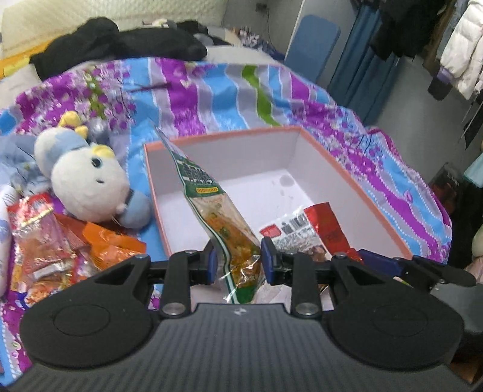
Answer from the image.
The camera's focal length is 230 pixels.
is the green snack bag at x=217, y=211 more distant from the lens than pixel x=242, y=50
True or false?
False
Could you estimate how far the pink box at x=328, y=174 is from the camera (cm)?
40 centimetres
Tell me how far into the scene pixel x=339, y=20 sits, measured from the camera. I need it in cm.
146 centimetres
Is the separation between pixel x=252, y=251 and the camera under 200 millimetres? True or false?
True
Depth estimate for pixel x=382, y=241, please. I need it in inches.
12 inches
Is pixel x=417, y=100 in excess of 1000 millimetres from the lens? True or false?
True
